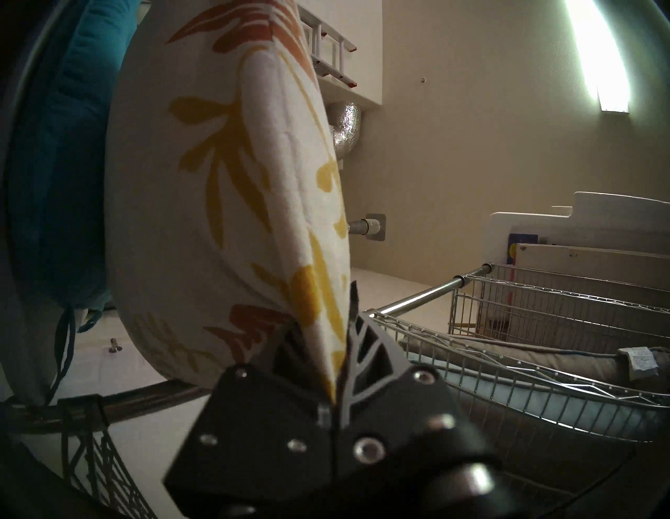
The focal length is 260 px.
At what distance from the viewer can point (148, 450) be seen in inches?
23.55

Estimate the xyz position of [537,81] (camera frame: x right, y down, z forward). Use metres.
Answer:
(1.457, -1.220, 1.434)

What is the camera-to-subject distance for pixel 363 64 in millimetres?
2213

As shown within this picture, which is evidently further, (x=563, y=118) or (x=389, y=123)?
(x=389, y=123)

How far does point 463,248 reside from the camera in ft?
6.65

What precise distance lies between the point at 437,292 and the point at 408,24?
2830 millimetres

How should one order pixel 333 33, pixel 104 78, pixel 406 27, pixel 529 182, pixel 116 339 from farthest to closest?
1. pixel 406 27
2. pixel 333 33
3. pixel 529 182
4. pixel 116 339
5. pixel 104 78

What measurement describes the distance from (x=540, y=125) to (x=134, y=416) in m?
2.32

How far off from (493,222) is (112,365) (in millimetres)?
1716

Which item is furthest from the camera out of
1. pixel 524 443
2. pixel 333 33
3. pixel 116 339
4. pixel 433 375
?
pixel 333 33

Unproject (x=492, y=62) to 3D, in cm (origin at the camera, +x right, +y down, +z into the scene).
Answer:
(124.0, -147.7, 164.5)

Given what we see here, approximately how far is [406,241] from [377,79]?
1.65 metres

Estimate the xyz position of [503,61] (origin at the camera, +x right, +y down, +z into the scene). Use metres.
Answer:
(1.301, -1.459, 1.580)

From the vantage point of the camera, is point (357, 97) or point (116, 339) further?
point (357, 97)

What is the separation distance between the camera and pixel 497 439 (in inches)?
10.11

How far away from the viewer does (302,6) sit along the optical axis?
5.436 feet

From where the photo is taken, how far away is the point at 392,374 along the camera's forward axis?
0.238 feet

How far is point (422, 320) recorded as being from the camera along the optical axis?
157.0 cm

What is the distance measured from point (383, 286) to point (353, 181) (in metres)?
1.28

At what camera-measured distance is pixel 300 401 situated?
66 mm

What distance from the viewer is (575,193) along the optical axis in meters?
0.64

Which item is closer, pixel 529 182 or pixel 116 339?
pixel 116 339

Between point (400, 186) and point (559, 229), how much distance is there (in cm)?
183.9
